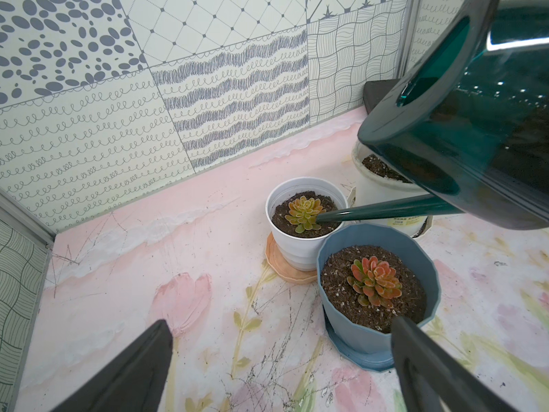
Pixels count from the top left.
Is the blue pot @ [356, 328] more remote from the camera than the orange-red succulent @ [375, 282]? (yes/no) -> No
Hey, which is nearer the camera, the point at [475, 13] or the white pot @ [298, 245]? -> The point at [475, 13]
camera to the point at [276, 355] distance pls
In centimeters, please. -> 34.3 cm
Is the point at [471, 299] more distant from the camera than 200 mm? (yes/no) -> Yes
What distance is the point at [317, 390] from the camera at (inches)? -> 12.1 in
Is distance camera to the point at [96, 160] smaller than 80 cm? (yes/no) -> Yes
